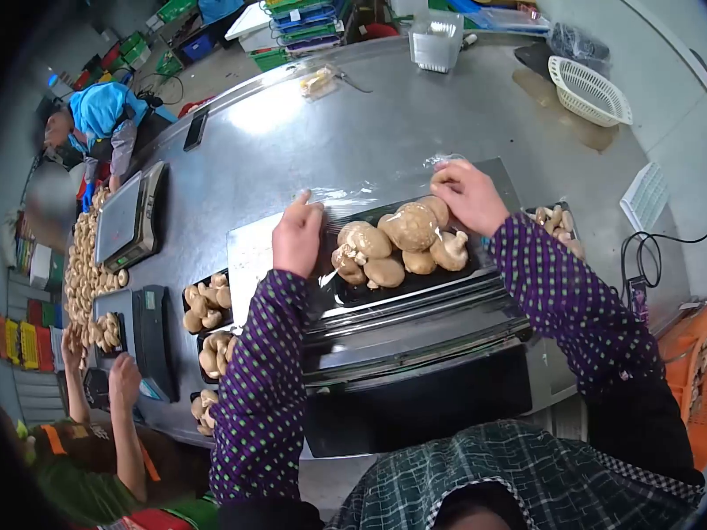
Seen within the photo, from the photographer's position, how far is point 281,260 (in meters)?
0.334

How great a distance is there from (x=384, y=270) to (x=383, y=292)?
0.037m

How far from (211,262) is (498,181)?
674 mm

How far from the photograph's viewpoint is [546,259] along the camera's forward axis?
0.258 meters

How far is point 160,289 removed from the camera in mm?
665

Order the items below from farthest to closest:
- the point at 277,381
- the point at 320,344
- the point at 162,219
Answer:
the point at 162,219 > the point at 320,344 > the point at 277,381

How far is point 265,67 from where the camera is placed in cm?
182.3

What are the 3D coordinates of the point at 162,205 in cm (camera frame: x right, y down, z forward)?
(-64.3, -18.7, 72.2)

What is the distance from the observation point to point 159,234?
70.8 cm

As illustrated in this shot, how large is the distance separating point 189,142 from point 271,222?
0.668 metres

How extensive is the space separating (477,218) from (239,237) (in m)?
0.380

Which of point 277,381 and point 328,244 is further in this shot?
point 328,244

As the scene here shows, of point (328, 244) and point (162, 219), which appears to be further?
point (162, 219)

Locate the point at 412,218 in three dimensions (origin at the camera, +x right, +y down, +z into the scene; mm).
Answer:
(70, -56, 316)

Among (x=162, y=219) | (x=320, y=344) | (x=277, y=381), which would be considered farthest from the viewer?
(x=162, y=219)

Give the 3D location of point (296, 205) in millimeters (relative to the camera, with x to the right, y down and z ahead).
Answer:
(-81, -84, 372)

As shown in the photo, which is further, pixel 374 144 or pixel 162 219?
pixel 162 219

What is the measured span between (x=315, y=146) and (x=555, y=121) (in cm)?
69.6

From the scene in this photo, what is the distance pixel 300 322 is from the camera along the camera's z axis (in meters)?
0.340

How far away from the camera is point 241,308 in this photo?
40.9 cm

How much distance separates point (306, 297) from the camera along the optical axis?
12.99 inches

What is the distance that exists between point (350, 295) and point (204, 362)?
41.5cm

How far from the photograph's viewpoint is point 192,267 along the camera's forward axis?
665 mm
